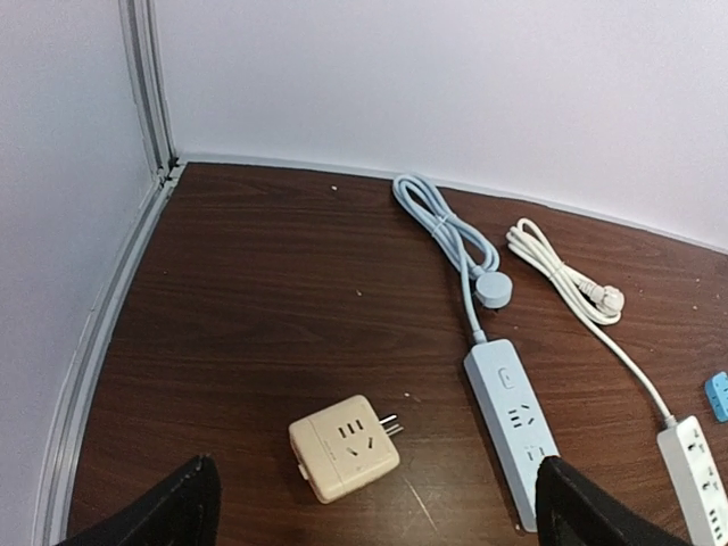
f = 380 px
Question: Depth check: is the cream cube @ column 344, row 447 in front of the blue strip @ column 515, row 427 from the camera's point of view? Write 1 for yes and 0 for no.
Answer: 1

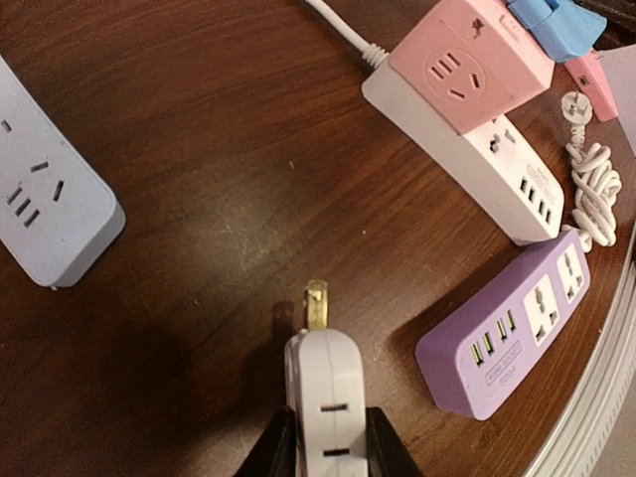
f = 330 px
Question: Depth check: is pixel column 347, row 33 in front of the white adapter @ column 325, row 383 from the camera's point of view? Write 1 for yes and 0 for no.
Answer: 0

